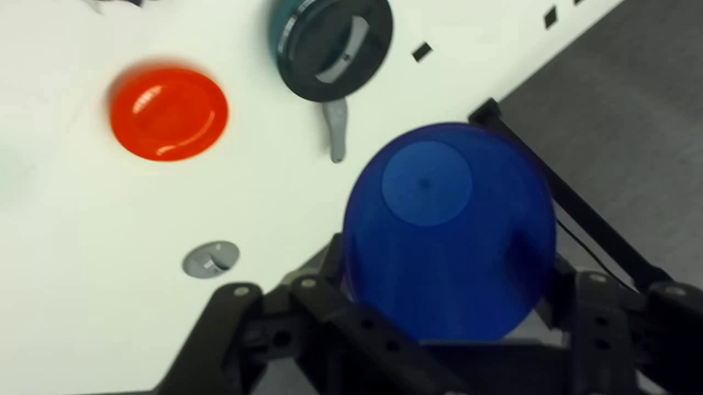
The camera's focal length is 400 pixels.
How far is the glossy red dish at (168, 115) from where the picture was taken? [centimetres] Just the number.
34.7
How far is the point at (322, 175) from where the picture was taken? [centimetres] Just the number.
51.5
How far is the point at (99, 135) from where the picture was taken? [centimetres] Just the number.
34.0
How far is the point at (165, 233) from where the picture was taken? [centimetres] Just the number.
46.2
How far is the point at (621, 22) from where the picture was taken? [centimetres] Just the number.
90.1
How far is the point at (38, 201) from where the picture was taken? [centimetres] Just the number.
36.0
